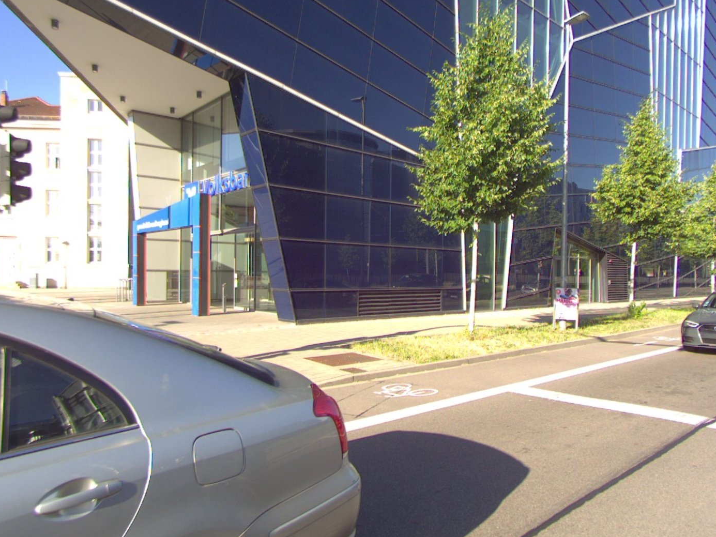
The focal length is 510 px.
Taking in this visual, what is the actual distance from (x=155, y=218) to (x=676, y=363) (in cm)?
1699

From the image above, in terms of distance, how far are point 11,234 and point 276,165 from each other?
34.7 meters

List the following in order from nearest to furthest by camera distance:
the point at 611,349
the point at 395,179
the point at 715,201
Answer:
the point at 611,349 → the point at 395,179 → the point at 715,201

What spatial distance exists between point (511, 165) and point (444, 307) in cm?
821

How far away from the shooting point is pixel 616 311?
66.3 ft

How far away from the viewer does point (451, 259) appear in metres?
18.6

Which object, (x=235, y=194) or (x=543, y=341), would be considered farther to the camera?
(x=235, y=194)

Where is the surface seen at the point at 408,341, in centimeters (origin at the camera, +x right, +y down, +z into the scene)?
(108, 153, 1120)

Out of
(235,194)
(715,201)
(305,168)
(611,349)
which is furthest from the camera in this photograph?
(715,201)

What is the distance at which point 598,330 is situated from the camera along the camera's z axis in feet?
48.8

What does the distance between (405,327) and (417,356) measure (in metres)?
4.36

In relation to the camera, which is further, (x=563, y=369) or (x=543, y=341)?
(x=543, y=341)

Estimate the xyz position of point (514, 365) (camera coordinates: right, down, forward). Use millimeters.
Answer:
(2800, 1672, 9383)

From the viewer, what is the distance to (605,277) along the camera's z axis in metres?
28.1

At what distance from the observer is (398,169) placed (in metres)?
16.8

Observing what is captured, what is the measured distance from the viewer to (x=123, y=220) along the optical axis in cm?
3744

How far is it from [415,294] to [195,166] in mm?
12326

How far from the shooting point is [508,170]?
38.2ft

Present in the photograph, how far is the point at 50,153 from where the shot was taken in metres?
38.4

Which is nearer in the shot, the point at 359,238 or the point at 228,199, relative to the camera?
the point at 359,238

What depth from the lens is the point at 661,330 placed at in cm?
1613

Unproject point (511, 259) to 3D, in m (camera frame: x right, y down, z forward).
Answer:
(6.20, -0.36, 21.27)

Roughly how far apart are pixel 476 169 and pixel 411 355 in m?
3.99
